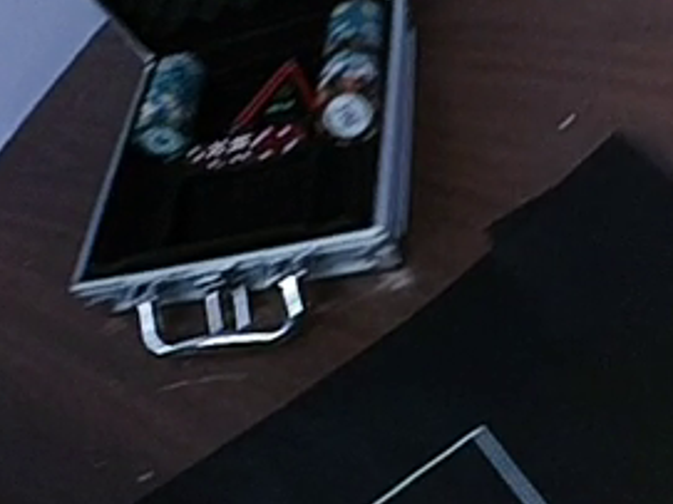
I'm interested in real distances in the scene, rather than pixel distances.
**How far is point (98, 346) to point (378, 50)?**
Approx. 25.4 cm.

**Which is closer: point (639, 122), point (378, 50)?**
Point (639, 122).

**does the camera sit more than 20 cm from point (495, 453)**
Yes.

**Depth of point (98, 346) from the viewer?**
Approx. 51.3 cm.

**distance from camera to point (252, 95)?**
Approx. 58.1 cm.

